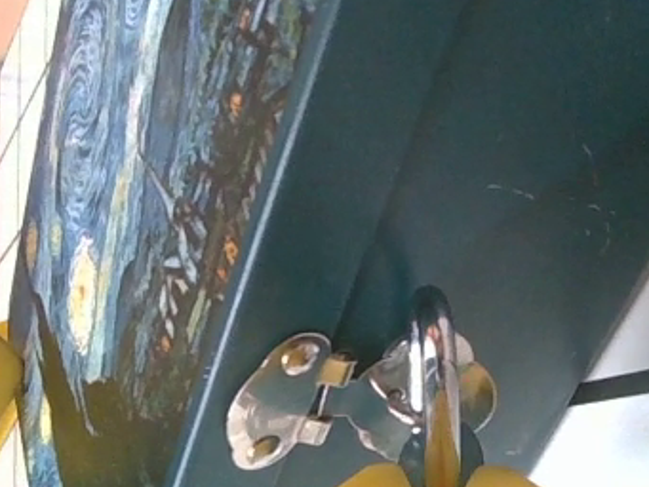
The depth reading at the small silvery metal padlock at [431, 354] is 9 cm.
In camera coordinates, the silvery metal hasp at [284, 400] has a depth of 10 cm.
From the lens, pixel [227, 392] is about 10 cm away.
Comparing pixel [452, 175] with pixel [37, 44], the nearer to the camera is pixel [452, 175].
